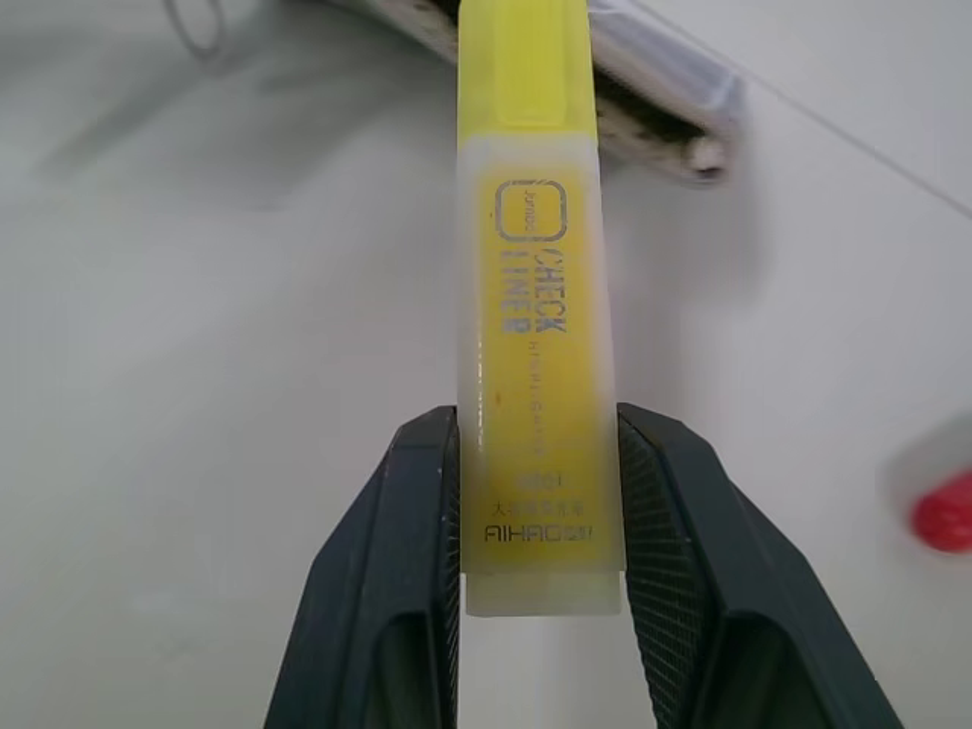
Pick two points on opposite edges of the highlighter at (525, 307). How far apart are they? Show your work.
Physical span ~ 2.2 cm
Opposite edges: (462, 309), (607, 306)
Span in the image = sqrt((607 - 462)**2 + (309 - 306)**2) = 145 px
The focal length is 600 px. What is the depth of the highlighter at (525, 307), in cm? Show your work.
Distance from the camera = focal length * physical span / span in the image = 600 * 2.2 / 145 = 9.1 cm
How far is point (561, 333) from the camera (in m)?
0.09
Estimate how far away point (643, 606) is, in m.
0.08
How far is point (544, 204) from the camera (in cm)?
9.6
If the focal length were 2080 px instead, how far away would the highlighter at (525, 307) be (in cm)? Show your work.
Distance from the camera = focal length * physical span / span in the image = 2080 * 2.2 / 145 = 31.6 cm
